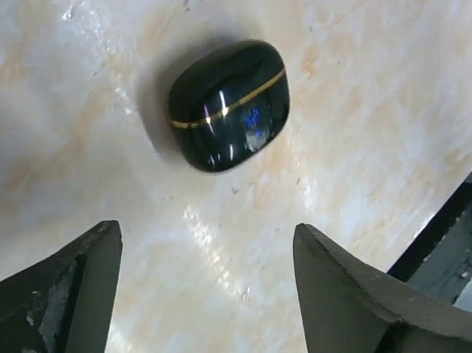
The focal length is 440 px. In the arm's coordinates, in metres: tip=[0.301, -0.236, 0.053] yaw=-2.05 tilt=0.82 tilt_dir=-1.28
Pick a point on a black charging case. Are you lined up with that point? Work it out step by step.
Black charging case: at (227, 92)
Going straight down, the gripper lands at: (144, 201)
Error right in the picture ≈ 0.022 m
Error up in the picture ≈ 0.044 m
Picture right, in the arm's axes = (cos(yaw), sin(yaw)) = (cos(-2.05), sin(-2.05)) = (-0.461, -0.887)
Picture up, in the arm's axes = (-sin(yaw), cos(yaw)) = (0.887, -0.461)
Move = error right × picture right + error up × picture up = 0.022 × (-0.461, -0.887) + 0.044 × (0.887, -0.461) = (0.029, -0.040) m
Goal = tip + move = (0.301, -0.236) + (0.029, -0.040) = (0.330, -0.276) m
Length of the move = √(0.029² + (-0.040)²) = 0.049 m
Lined up (within 0.02 m)? 0.049 ≥ 0.02, so no
